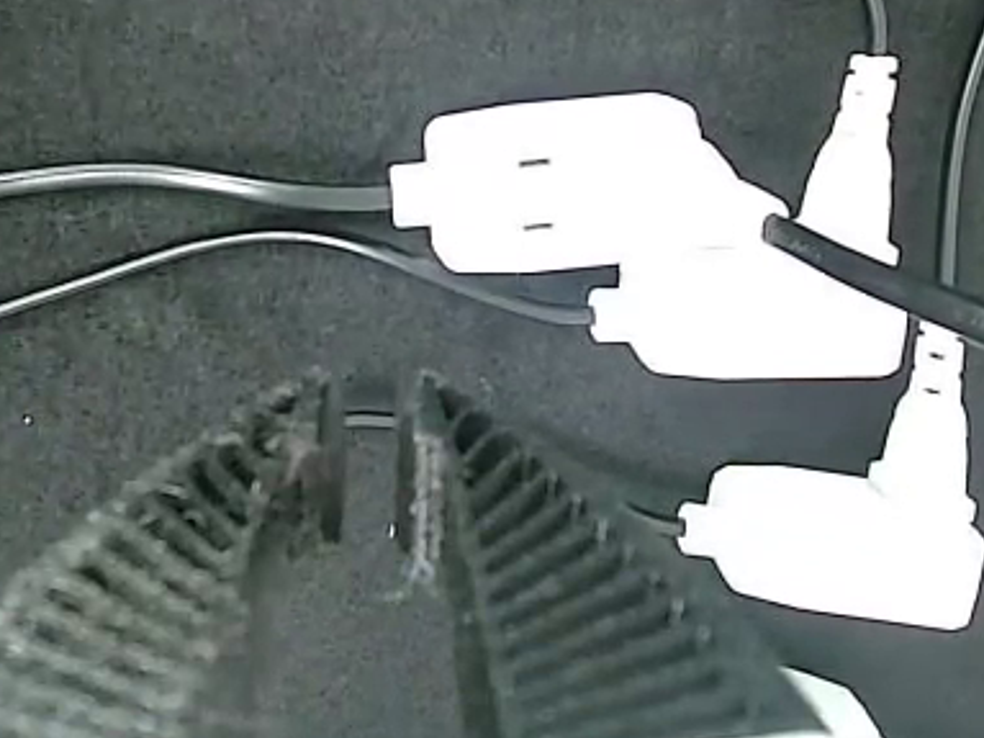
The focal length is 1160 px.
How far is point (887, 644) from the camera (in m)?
0.280
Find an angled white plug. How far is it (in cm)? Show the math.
Location: (887, 549)
Edges: (712, 478), (964, 478)
Apparent span = 964 - 712 = 252 px
Physical span ~ 5.2 cm
Depth = focal length * physical span / apparent span = 1160 * 5.2 / 252 = 23.9 cm
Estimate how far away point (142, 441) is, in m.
0.250
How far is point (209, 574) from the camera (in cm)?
10.1
